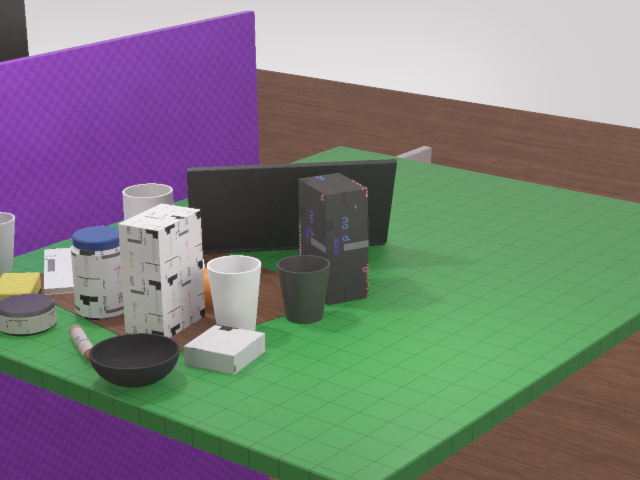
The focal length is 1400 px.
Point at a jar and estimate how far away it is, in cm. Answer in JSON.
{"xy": [97, 273], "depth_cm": 198.2}
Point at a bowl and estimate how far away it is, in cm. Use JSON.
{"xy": [134, 356], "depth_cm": 185.5}
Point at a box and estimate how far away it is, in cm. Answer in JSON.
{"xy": [224, 349], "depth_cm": 183.7}
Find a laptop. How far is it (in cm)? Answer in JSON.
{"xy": [272, 202], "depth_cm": 219.2}
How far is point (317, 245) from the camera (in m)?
2.05
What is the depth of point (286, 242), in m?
2.28
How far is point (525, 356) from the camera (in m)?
1.87
